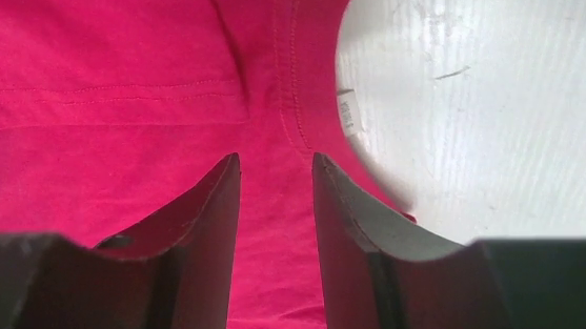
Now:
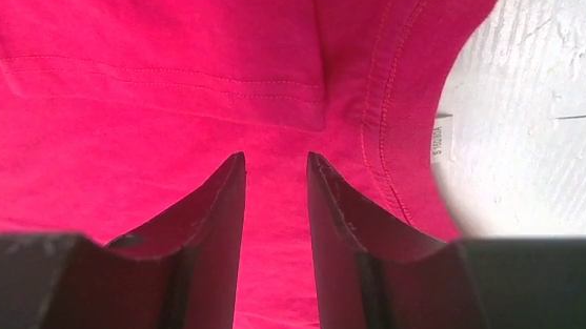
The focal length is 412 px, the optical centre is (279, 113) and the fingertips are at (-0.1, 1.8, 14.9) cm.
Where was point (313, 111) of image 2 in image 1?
[236, 104]
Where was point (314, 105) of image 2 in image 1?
[234, 98]
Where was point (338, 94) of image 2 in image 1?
[255, 85]
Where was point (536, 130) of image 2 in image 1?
[421, 92]
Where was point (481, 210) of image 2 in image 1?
[400, 172]
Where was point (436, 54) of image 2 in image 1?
[320, 38]
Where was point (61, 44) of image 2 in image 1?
[4, 78]
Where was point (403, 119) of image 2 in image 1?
[311, 99]
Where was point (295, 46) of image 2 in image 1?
[208, 48]
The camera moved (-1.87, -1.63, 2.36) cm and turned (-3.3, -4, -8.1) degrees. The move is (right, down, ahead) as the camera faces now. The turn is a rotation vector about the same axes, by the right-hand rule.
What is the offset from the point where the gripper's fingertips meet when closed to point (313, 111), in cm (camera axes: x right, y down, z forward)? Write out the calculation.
Match in image 1: (236, 104)
Lens distortion: small
Without the rotation = (236, 104) rotated by (3.3, 4, 8.1) degrees = (268, 76)
Shift in x = 268 − 313 = -45 px
Pixels from centre = 268 − 279 = -11 px
Depth = (focal length × move right − pixels from centre × move ahead) ÷ shift = (412 × (-1.87) − (-11) × 2.36) ÷ (-45) = (-770.44 − (-25.96)) ÷ (-45) = -744.48 ÷ (-45) = 16.5 cm
Right of the camera = (x − centre x) × depth ÷ focal length = (313 − 279) × 16.5 ÷ 412 = 1.4 cm
Down from the camera = (y − centre y) × depth ÷ focal length = (111 − 113) × 16.5 ÷ 412 = -0.1 cm
Offset = (right, down, depth) − fingertips = (1.4, -0.1, 16.5) − (-0.1, 1.8, 14.9) = (1.5, -1.9, 1.6) cm
If I closed now, would that point be between the fingertips? no
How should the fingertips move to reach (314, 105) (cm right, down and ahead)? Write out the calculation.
Match in image 1: (234, 98)
Lens distortion: small
Without the rotation = (234, 98) rotated by (3.3, 4, 8.1) degrees = (267, 70)
Shift in x = 267 − 314 = -47 px
Pixels from centre = 267 − 279 = -12 px
Depth = (focal length × move right − pixels from centre × move ahead) ÷ shift = (412 × (-1.87) − (-12) × 2.36) ÷ (-47) = (-770.44 − (-28.32)) ÷ (-47) = -742.12 ÷ (-47) = 15.8 cm
Right of the camera = (x − centre x) × depth ÷ focal length = (314 − 279) × 15.8 ÷ 412 = 1.3 cm
Down from the camera = (y − centre y) × depth ÷ focal length = (105 − 113) × 15.8 ÷ 412 = -0.3 cm
Offset = (right, down, depth) − fingertips = (1.3, -0.3, 15.8) − (-0.1, 1.8, 14.9) = (1.4, -2.1, 0.9) cm
If I closed now, would that point be between the fingertips? no
